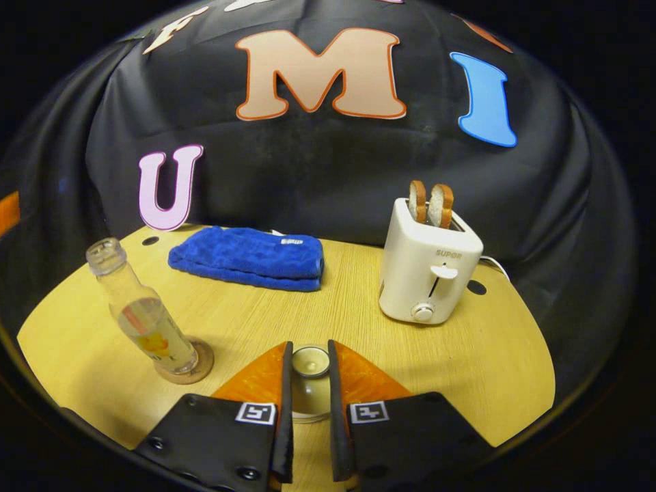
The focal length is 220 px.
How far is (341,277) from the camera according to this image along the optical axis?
44.4 cm

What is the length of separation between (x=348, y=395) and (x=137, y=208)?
940mm

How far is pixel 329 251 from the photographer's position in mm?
545

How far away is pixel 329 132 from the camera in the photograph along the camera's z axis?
1.474ft

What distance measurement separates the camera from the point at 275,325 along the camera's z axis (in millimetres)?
309

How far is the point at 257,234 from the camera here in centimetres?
56.0

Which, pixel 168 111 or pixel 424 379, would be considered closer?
pixel 424 379

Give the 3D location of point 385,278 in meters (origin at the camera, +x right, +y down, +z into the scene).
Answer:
(0.094, 0.059, 0.344)

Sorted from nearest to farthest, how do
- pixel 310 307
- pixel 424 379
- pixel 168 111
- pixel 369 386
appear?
pixel 369 386
pixel 424 379
pixel 310 307
pixel 168 111

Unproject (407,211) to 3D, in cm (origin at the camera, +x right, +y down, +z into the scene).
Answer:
(13.7, -6.7, 35.5)

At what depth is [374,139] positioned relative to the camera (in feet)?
1.44

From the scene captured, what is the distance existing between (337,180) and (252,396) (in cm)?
51.8

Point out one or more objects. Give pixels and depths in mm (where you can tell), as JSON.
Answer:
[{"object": "water bottle", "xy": [145, 318]}, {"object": "counter", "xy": [352, 328], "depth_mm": 317}, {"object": "teacup lid", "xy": [310, 361], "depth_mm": 126}]

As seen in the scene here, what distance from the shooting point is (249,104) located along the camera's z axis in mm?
390

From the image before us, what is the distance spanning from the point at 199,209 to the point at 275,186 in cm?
30.6

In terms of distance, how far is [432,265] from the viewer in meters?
0.26

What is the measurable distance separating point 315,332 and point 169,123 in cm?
78.2

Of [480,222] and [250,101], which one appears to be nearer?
[250,101]
